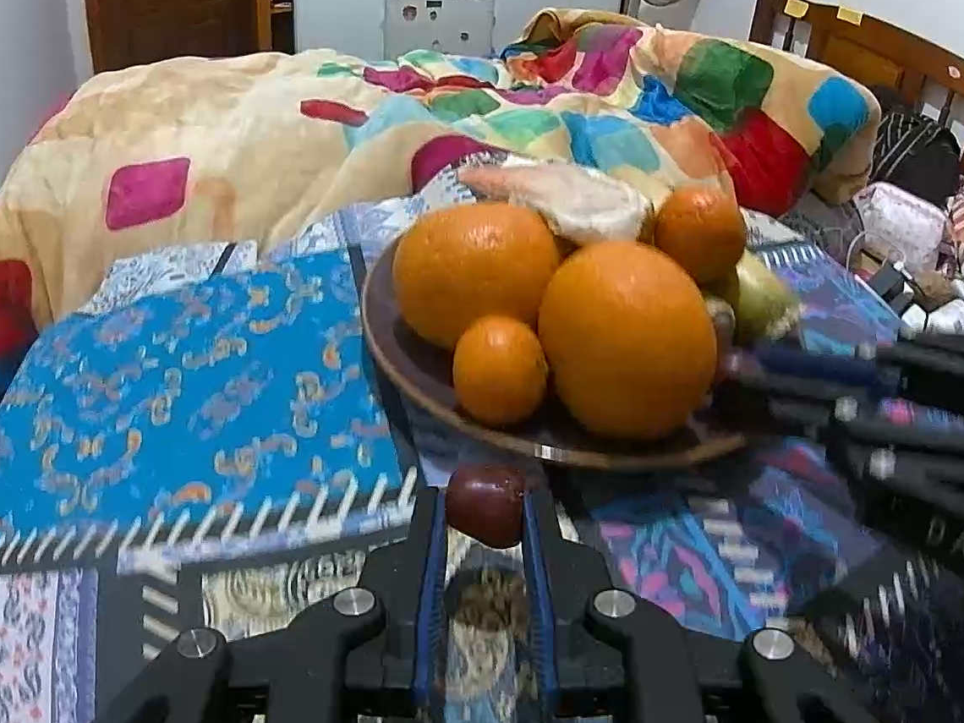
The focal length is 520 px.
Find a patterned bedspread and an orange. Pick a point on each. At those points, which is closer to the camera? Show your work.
Patterned bedspread: at (200, 451), depth ~ 17.1 cm
Orange: at (623, 325), depth ~ 13.9 cm
Depths: 13.9 < 17.1
Answer: orange
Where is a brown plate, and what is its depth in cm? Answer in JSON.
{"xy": [417, 366], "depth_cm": 18.5}
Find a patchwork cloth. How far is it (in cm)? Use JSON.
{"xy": [172, 152], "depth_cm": 43.4}
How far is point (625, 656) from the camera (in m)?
0.067
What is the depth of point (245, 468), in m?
0.168
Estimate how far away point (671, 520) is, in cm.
15.9
